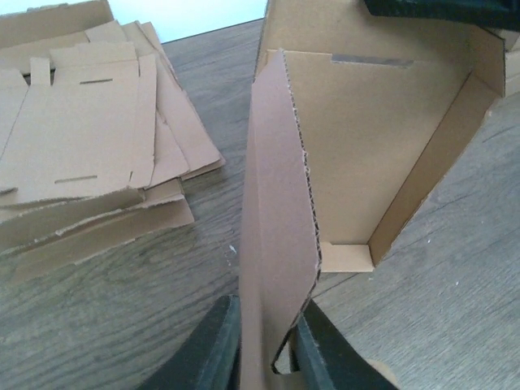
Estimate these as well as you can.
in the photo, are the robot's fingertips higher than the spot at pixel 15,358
Yes.

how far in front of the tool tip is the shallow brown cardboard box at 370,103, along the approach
11.8 cm.

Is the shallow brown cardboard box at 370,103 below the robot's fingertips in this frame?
No.

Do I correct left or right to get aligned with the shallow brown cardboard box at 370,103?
Right.

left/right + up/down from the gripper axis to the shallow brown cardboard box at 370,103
Right: 6.2 cm, up: 4.4 cm.

